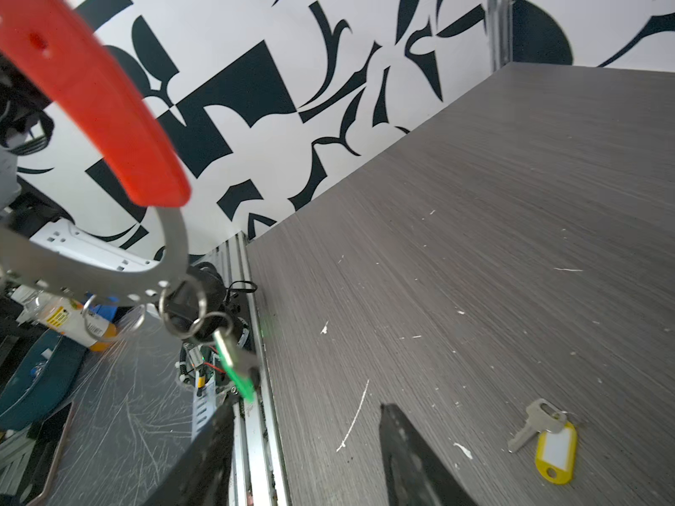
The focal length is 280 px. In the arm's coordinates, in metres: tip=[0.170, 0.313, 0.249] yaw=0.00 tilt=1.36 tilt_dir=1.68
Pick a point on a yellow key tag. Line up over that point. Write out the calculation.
Yellow key tag: at (556, 447)
Spot straight below the gripper: below the picture
Error right in the picture ≈ 0.108 m
Error up in the picture ≈ 0.039 m
Picture right, in the arm's axes = (cos(yaw), sin(yaw)) = (cos(0.00), sin(0.00)) = (1.000, 0.000)
Picture up, in the arm's axes = (-sin(yaw), cos(yaw)) = (0.000, 1.000)
Move = error right × picture right + error up × picture up = 0.108 × (1.000, 0.000) + 0.039 × (0.000, 1.000) = (0.108, 0.039) m
Goal = tip + move = (0.170, 0.313) + (0.108, 0.039) = (0.278, 0.352) m
Distance to move = √(0.108² + 0.039²) = 0.115 m
Lined up before the move (within 0.02 m)? 0.115 ≥ 0.02, so no
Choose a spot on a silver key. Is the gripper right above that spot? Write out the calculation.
Silver key: at (536, 425)
Spot straight below the gripper: below the picture
Error right in the picture ≈ 0.103 m
Error up in the picture ≈ 0.055 m
Picture right, in the arm's axes = (cos(yaw), sin(yaw)) = (cos(0.00), sin(0.00)) = (1.000, 0.000)
Picture up, in the arm's axes = (-sin(yaw), cos(yaw)) = (0.000, 1.000)
Move = error right × picture right + error up × picture up = 0.103 × (1.000, 0.000) + 0.055 × (0.000, 1.000) = (0.103, 0.055) m
Goal = tip + move = (0.170, 0.313) + (0.103, 0.055) = (0.273, 0.368) m
Distance to move = √(0.103² + 0.055²) = 0.117 m
Lined up (within 0.02 m)? 0.117 ≥ 0.02, so no
